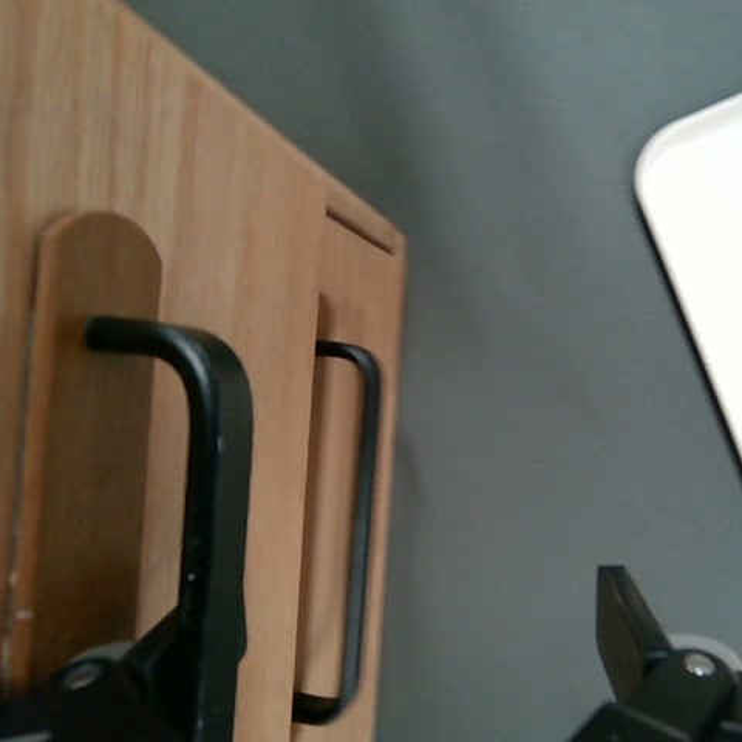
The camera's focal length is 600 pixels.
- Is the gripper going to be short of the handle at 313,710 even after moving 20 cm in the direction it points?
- no
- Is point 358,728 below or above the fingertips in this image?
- In the image, point 358,728 is below the fingertips.
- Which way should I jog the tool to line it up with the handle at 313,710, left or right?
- Left, as far as I can tell.
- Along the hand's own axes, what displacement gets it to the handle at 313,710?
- Shift 5.3 cm to the left, 11.2 cm down and 9.6 cm forward.
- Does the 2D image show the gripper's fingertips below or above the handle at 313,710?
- In the 2D image, the gripper's fingertips are above the handle at 313,710.
